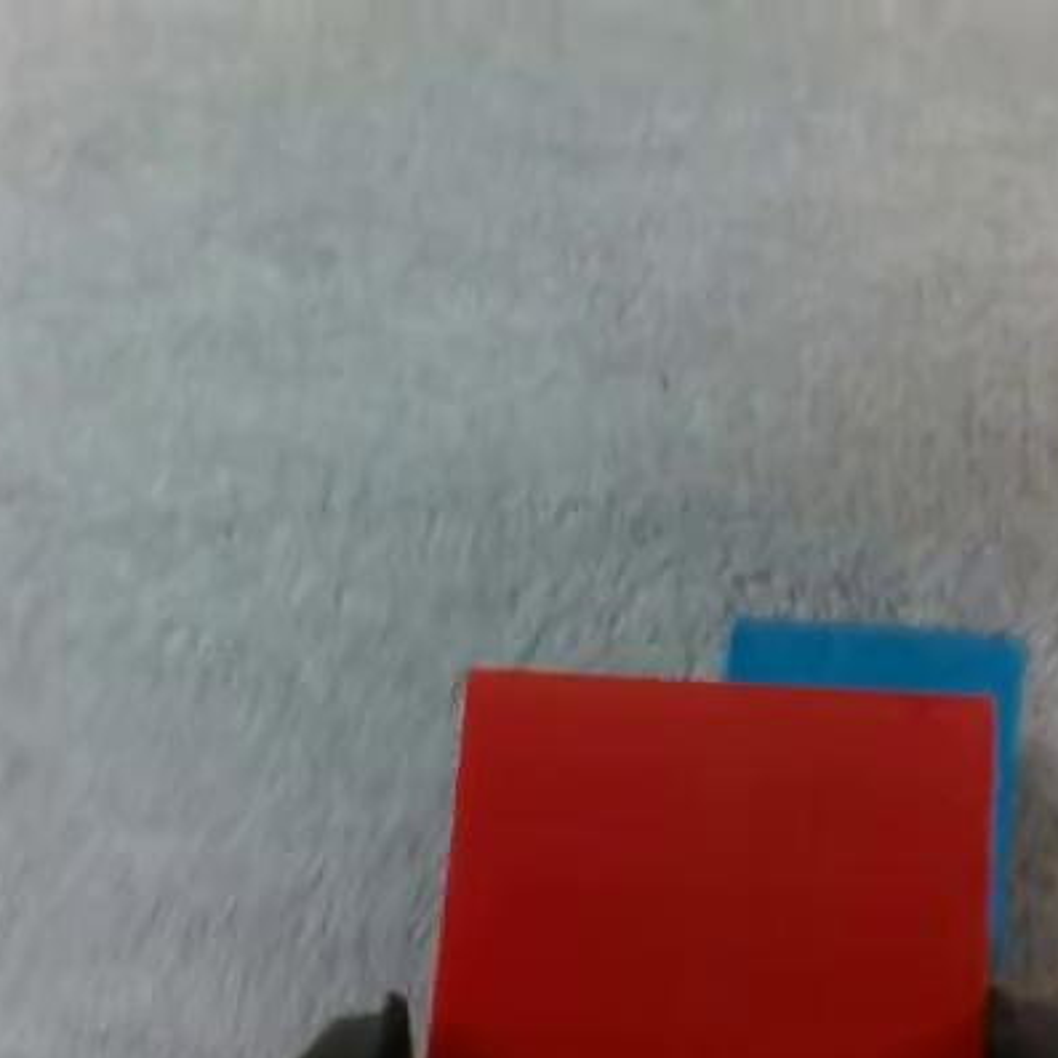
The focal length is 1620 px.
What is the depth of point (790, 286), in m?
0.284
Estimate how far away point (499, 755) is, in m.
0.122
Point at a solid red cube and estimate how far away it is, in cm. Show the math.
Pixel: (712, 971)
Endpoints: (441, 951), (984, 983)
Size in pixels = √((984 - 441)² + (983 - 951)²) = 544 px
Real size ≈ 3.9 cm
Depth = focal length · real size / size in pixels = 1620 · 3.9 / 544 = 11.6 cm
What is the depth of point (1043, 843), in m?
0.242
